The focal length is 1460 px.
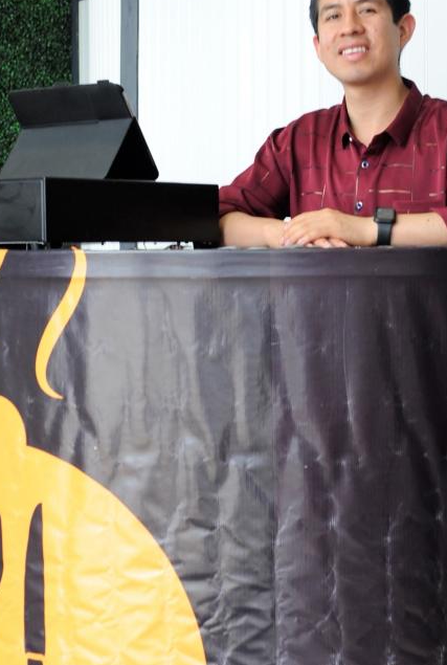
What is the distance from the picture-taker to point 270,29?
128 inches

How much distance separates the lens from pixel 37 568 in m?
2.11

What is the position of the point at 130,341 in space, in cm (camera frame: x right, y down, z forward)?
(-13, 1, 205)

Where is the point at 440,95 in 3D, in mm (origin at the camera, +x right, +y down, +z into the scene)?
(448, -489, 3026)

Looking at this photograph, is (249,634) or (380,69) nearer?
(249,634)

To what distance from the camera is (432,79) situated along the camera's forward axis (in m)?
3.03

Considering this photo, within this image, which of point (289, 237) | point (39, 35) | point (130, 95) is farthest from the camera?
point (39, 35)

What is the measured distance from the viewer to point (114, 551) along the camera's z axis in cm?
205

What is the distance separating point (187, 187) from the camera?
2.37 m

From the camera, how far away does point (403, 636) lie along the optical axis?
81.0 inches

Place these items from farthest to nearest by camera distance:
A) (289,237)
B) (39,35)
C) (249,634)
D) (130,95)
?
(39,35) → (130,95) → (289,237) → (249,634)

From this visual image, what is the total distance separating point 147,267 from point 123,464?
0.91ft

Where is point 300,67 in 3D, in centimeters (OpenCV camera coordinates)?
(17, -58, 319)

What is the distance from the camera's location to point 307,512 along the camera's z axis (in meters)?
2.03

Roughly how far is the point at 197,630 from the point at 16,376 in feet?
1.47

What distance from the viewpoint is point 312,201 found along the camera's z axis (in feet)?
9.43

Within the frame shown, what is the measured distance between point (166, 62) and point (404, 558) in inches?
70.2

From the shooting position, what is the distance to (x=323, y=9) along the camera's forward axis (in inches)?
106

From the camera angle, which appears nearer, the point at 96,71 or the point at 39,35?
the point at 96,71

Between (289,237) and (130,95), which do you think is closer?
(289,237)

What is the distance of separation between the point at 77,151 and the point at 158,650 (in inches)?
32.8

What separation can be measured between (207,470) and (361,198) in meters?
0.92

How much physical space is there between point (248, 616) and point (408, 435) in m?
0.34
